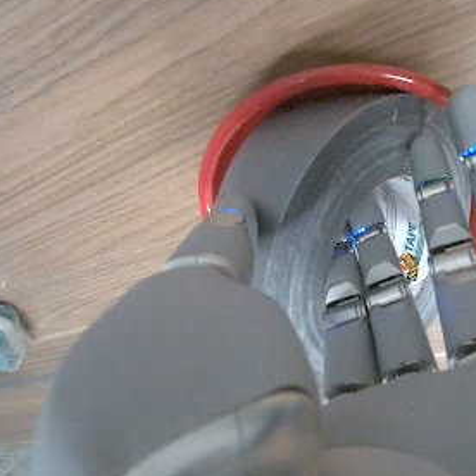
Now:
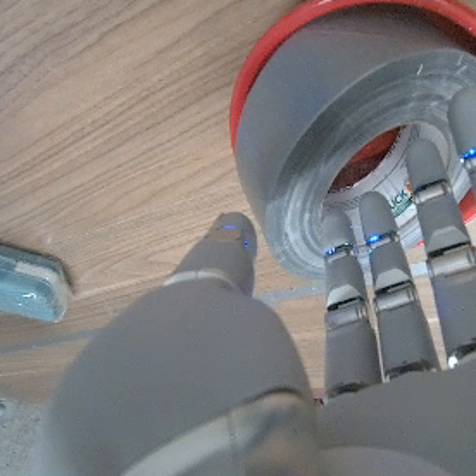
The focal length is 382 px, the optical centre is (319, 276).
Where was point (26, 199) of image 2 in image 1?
out of view
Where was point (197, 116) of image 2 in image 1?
[157, 166]
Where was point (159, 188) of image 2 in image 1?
[120, 236]
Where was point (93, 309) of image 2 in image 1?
[57, 353]
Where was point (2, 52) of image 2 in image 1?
out of view
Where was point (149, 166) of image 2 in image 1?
[107, 214]
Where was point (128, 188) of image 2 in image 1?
[86, 236]
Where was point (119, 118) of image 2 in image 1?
[72, 167]
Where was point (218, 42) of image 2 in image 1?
[176, 93]
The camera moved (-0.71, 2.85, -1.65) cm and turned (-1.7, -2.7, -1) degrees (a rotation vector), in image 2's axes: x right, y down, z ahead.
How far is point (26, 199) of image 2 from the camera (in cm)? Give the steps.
In image 1: out of view, so can't triangulate
Estimated depth ≈ 36.4 cm
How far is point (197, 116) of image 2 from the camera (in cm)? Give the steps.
In image 1: (157, 166)
Lens distortion: small, but non-square pixels can throw off triangulation
Estimated depth ≈ 27.4 cm
